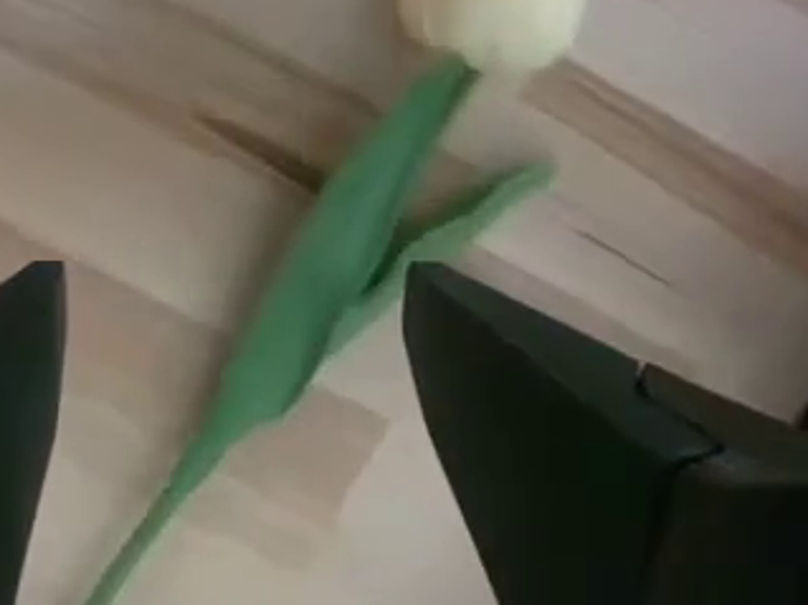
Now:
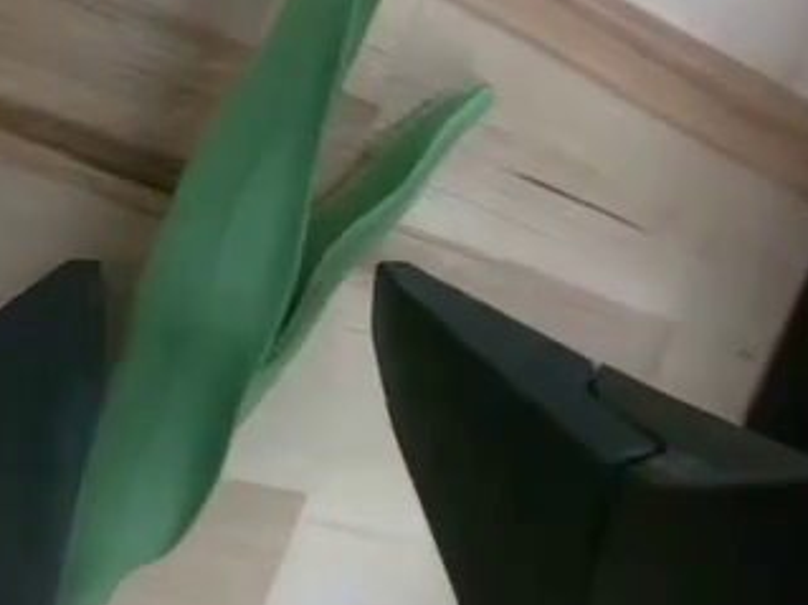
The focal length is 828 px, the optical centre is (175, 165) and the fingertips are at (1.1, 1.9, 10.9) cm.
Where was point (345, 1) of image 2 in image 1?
[433, 101]
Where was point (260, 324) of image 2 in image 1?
[351, 285]
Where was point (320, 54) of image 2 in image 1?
[413, 133]
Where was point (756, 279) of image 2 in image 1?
[785, 347]
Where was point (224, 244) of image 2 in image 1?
[346, 225]
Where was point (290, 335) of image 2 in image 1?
[374, 296]
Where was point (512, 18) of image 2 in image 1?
[582, 122]
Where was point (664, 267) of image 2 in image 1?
[698, 321]
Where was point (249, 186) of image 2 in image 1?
[360, 202]
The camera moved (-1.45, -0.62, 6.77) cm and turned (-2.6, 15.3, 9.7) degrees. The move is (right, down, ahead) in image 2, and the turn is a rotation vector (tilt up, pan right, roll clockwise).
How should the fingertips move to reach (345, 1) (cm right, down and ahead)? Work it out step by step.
Same point in image 1: (433, 101)
Lens distortion: small
With the camera's turn undone = (433, 101) rotated by (2.6, -15.3, -9.7) degrees = (189, 44)
Disparity in x = 189 - 345 = -156 px
Pixels from centre = 189 - 175 = 14 px
Depth = (focal length · move right - pixels from centre · move ahead) / disparity = (828 · (-1.45) - 14 · 6.77) / (-156) = (-1200.6 - 94.78) / (-156) = -1295.38 / (-156) = 8.3 cm
Right of the camera = (x - centre x) · depth / focal length = (345 - 175) · 8.3 / 828 = 1.7 cm
Down from the camera = (y - centre y) · depth / focal length = (1 - 165) · 8.3 / 828 = -1.6 cm
Offset = (right, down, depth) - fingertips = (1.7, -1.6, 8.3) - (1.1, 1.9, 10.9) = (0.6, -3.5, -2.6) cm
Would the fingertips close on that exact spot? no
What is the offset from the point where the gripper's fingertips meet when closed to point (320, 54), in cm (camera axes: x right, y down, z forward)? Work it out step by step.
Same point in image 1: (413, 133)
Lens distortion: small
With the camera's turn undone = (413, 133) rotated by (2.6, -15.3, -9.7) degrees = (176, 77)
Disparity in x = 176 - 320 = -144 px
Pixels from centre = 176 - 175 = 1 px
Depth = (focal length · move right - pixels from centre · move ahead) / disparity = (828 · (-1.45) - 1 · 6.77) / (-144) = (-1200.6 - 6.77) / (-144) = -1207.37 / (-144) = 8.4 cm
Right of the camera = (x - centre x) · depth / focal length = (320 - 175) · 8.4 / 828 = 1.5 cm
Down from the camera = (y - centre y) · depth / focal length = (54 - 165) · 8.4 / 828 = -1.1 cm
Offset = (right, down, depth) - fingertips = (1.5, -1.1, 8.4) - (1.1, 1.9, 10.9) = (0.4, -3.0, -2.5) cm
Would the fingertips close on that exact spot? no
